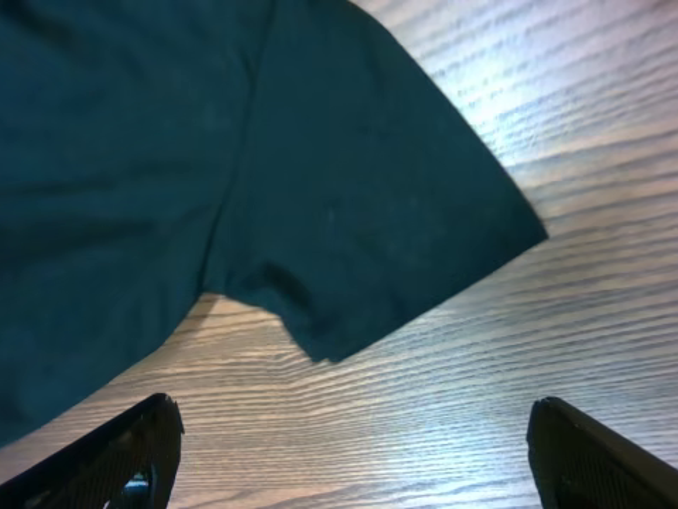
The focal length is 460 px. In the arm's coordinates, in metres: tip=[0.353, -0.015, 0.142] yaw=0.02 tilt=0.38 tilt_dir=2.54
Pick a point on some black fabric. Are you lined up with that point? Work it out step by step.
Black fabric: pixel (177, 149)
Spot straight below the gripper: (445, 262)
Offset right in the picture ≈ -0.149 m
Offset up in the picture ≈ 0.056 m
Picture right, in the arm's axes = (cos(yaw), sin(yaw)) = (cos(0.02), sin(0.02)) = (1.000, 0.020)
Picture up, in the arm's axes = (-sin(yaw), cos(yaw)) = (-0.020, 1.000)
Move = offset right × picture right + offset up × picture up = -0.149 × (1.000, 0.020) + 0.056 × (-0.020, 1.000) = (-0.150, 0.053) m
Target = tip + move = (0.353, -0.015) + (-0.150, 0.053) = (0.203, 0.038) m
Distance to move = √((-0.150)² + 0.053²) = 0.159 m
Lined up (within 0.02 m)? 0.159 ≥ 0.02, so no
